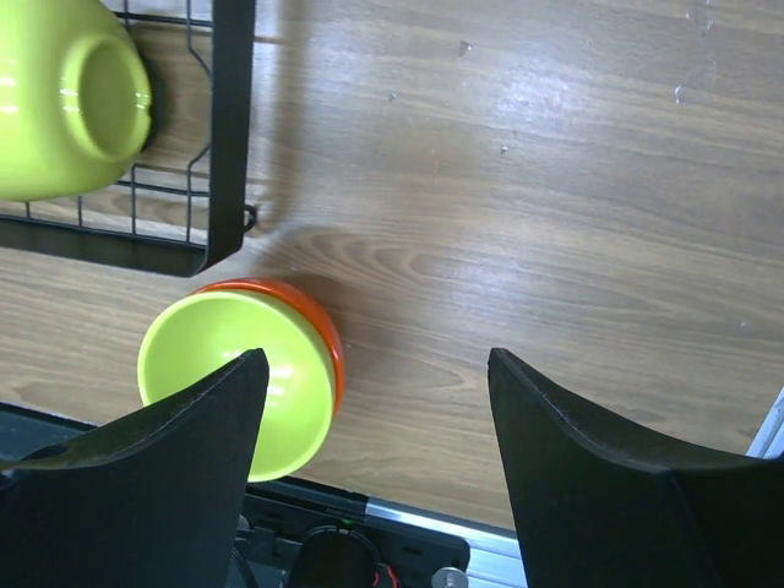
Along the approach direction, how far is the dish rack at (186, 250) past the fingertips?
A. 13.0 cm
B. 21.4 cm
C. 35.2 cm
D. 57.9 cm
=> A
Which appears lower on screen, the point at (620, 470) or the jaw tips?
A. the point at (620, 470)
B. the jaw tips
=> A
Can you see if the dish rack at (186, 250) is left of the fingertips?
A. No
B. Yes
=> B
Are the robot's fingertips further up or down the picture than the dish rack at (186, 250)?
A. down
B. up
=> A
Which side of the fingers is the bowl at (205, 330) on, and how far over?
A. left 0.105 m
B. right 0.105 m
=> A
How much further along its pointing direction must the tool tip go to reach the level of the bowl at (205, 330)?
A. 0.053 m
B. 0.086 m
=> B
